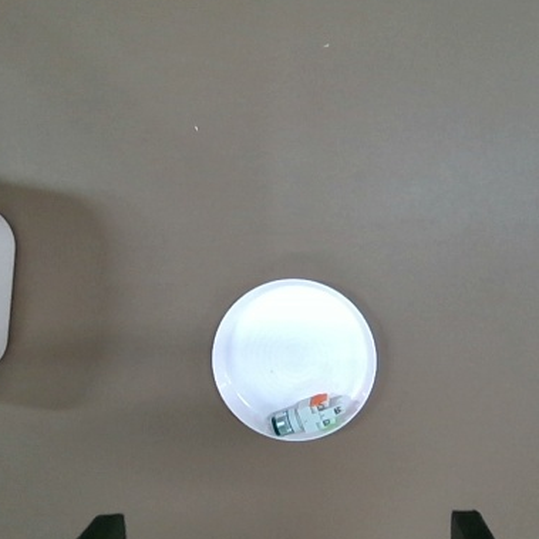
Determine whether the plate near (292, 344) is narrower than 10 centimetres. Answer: no
